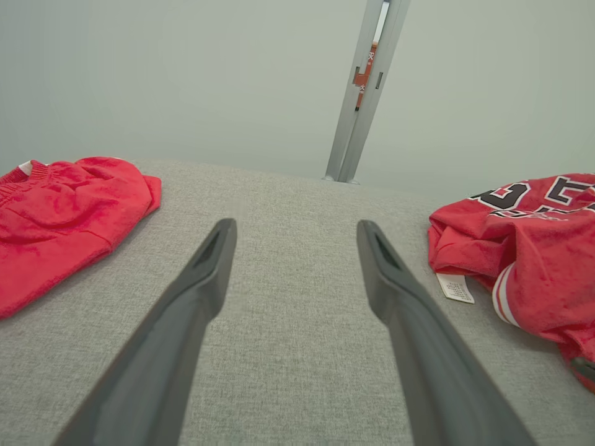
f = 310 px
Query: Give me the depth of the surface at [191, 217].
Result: 0.308 m.
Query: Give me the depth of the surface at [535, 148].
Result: 0.767 m.
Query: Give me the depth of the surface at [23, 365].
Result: 0.168 m.
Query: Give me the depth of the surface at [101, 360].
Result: 0.180 m.
